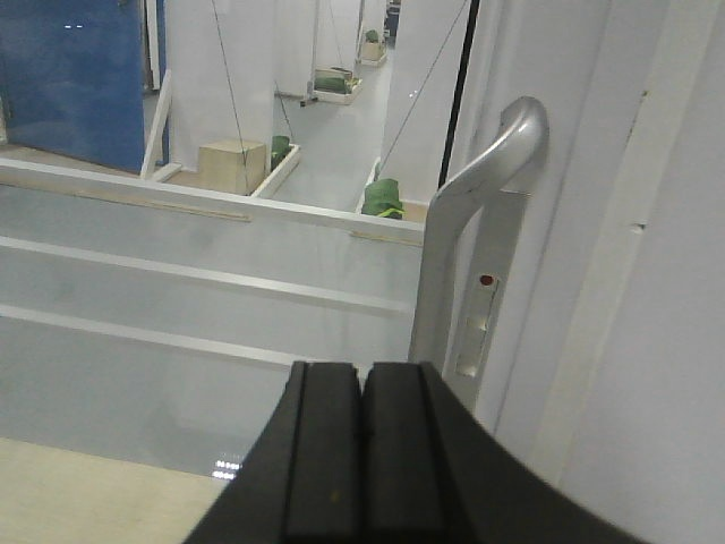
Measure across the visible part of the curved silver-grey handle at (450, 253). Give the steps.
True span ≈ 18.7 cm
Opposite edges: (411, 340), (522, 97)
Apparent span = √((522 − 411)² + (340 − 97)²) = 267 px
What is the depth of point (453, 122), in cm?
40.1
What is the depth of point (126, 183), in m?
0.424
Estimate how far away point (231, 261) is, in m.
0.434
